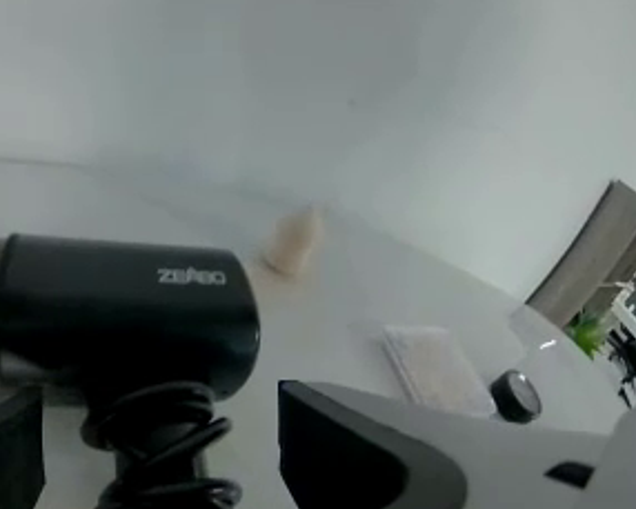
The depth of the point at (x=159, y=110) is 29.2 centimeters.
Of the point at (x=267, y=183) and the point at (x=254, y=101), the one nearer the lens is the point at (x=254, y=101).
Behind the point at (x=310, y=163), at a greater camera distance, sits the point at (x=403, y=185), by 7.1 centimeters.
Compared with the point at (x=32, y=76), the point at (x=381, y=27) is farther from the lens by 13.2 centimeters.
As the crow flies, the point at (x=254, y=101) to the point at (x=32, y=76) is 23.2 centimeters.
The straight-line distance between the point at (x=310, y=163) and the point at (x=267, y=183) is 5.6 centimeters.
